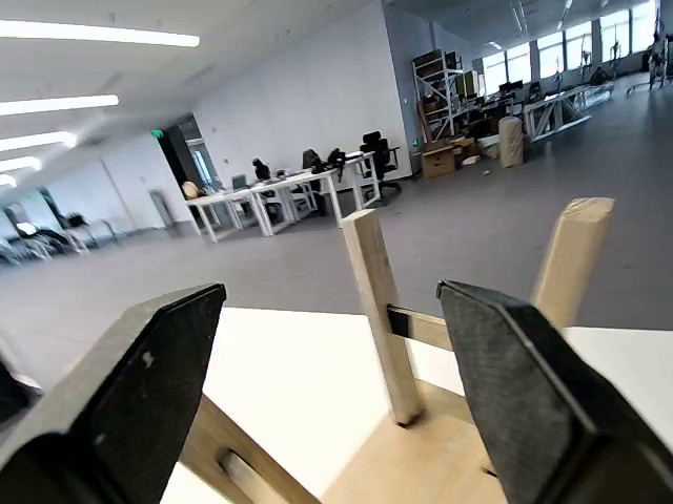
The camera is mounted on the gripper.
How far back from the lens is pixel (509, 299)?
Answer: 74 millimetres
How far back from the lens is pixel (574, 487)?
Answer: 52 millimetres
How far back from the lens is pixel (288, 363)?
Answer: 505 millimetres
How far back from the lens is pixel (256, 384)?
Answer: 477 millimetres
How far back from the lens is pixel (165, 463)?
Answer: 69 millimetres
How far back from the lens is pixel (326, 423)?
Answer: 373 millimetres
